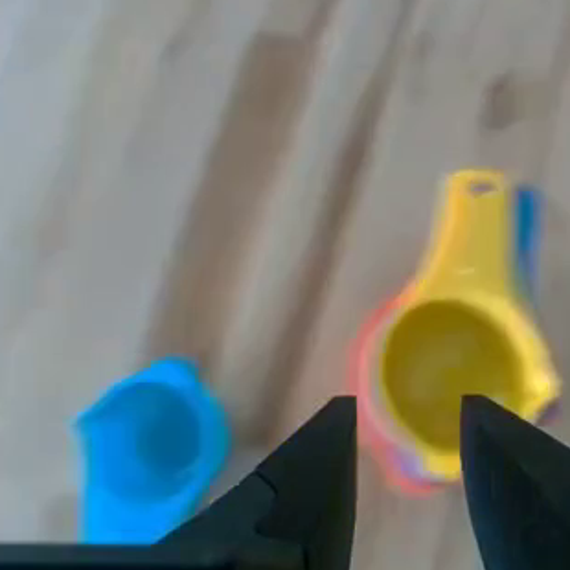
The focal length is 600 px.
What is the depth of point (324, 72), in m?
0.345
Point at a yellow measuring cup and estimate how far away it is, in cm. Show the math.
Location: (464, 346)
Edge pixels: (383, 343), (530, 307)
Apparent span = √((530 - 383)² + (343 - 307)²) = 151 px
Actual span ≈ 6.4 cm
Depth = focal length × actual span / apparent span = 600 × 6.4 / 151 = 25.4 cm
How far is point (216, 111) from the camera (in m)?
0.338
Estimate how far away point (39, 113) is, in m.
0.334
